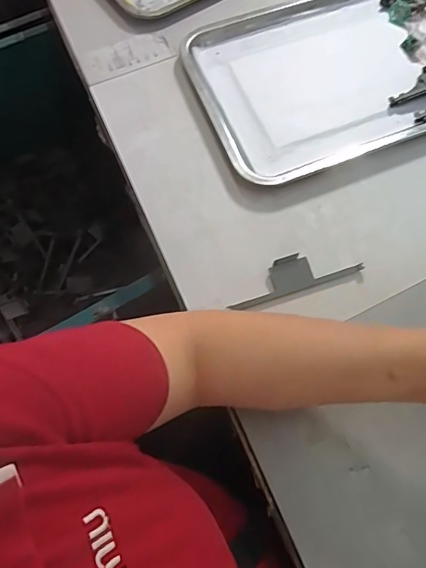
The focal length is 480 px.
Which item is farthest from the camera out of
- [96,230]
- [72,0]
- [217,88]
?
[96,230]

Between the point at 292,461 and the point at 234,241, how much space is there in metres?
0.203

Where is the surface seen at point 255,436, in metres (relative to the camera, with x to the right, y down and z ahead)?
(0.039, 0.122, 0.429)

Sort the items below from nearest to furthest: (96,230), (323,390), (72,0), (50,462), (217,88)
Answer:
(50,462) → (323,390) → (217,88) → (72,0) → (96,230)

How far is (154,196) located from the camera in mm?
510

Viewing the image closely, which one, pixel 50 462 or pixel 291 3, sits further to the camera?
pixel 291 3

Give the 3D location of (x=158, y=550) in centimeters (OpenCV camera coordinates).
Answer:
(-2.7, 13.7, 28.6)

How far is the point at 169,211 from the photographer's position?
500 millimetres

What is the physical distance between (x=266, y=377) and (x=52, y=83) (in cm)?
64.0

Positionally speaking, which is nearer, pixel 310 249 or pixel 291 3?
pixel 310 249

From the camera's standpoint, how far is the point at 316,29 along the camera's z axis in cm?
58.5

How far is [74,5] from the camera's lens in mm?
657

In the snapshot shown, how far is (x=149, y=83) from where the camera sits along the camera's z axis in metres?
0.576

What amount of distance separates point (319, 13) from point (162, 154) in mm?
303

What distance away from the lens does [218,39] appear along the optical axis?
57.9 cm

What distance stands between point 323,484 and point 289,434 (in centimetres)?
4.5

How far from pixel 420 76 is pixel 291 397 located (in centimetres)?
41.9

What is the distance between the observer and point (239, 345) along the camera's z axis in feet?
1.216

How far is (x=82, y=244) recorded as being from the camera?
824 mm

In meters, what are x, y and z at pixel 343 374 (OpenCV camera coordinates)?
(0.097, 0.061, 0.357)

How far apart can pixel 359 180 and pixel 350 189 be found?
1.5 cm

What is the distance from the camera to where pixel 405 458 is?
1.324ft

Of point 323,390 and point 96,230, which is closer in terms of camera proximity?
point 323,390
